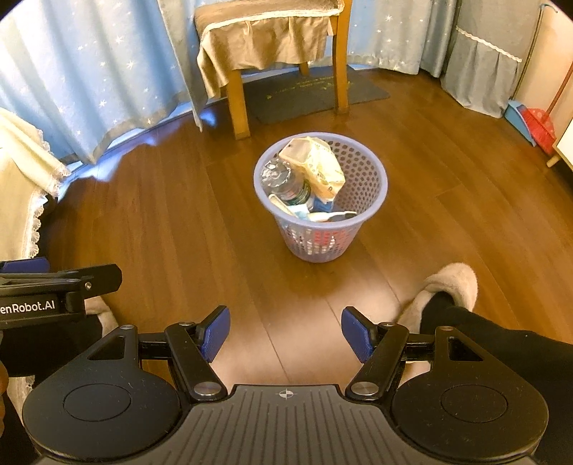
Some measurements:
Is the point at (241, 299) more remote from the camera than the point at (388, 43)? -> No.
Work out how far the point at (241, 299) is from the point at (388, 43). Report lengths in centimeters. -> 135.0
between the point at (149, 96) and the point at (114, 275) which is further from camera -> point at (149, 96)
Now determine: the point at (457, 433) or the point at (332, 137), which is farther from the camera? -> point at (332, 137)
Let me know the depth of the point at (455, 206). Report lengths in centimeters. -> 70.1
